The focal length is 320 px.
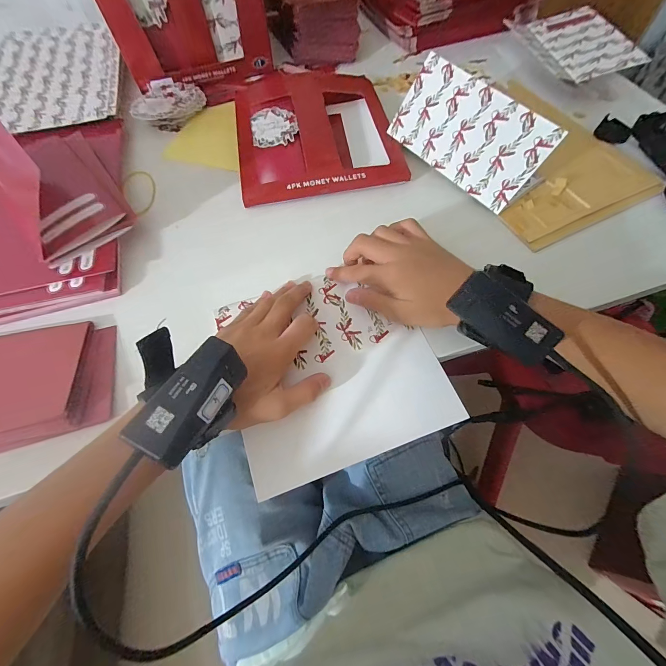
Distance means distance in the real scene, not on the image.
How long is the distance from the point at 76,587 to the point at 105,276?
0.261 m

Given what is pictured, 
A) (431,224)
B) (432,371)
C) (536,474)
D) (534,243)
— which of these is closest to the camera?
(432,371)

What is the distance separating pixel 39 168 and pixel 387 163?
38.1cm

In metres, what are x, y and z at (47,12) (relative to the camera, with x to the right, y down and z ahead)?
(-0.481, -0.540, 0.534)

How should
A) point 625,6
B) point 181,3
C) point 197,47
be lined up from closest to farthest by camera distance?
point 181,3, point 197,47, point 625,6

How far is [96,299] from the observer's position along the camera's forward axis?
306mm

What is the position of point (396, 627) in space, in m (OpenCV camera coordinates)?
(0.057, 0.261, 0.280)

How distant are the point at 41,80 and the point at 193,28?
235 millimetres

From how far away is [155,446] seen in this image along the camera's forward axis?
0.162 meters

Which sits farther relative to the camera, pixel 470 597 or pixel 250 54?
pixel 250 54

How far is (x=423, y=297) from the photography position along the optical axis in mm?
251

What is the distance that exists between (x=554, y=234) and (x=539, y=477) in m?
0.602

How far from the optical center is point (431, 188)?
14.31 inches

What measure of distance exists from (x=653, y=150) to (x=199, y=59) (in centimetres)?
60.5

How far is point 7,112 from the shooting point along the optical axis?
1.346 ft

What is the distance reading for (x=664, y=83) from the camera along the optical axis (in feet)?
3.024

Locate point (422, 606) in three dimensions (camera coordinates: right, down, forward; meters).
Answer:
(0.083, 0.253, 0.293)

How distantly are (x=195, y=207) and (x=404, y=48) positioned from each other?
436 millimetres

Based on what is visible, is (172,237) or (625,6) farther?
(625,6)

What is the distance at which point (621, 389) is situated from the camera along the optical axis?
22.2cm

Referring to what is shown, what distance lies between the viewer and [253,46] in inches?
17.99

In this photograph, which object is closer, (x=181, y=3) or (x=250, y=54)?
(x=181, y=3)

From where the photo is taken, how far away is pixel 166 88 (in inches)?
17.34
